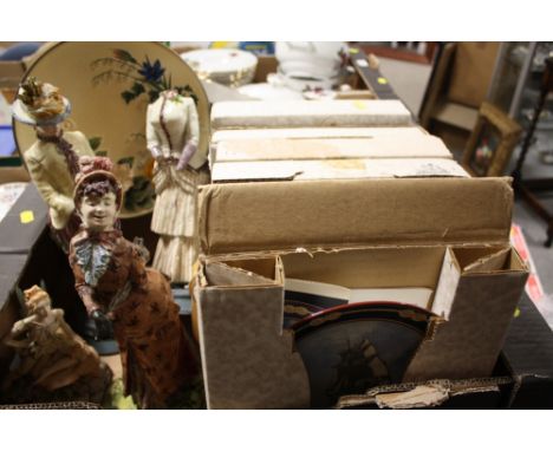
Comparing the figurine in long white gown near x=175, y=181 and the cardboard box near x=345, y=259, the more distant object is the figurine in long white gown.
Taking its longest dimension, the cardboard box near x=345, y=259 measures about 25.9 centimeters.
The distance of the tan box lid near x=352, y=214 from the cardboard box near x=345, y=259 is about 4.1 centimeters.
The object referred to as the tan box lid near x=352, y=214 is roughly 25.5 centimeters long.
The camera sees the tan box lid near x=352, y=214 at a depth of 64.1 centimeters.
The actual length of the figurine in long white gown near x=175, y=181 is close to 20.9 centimeters.
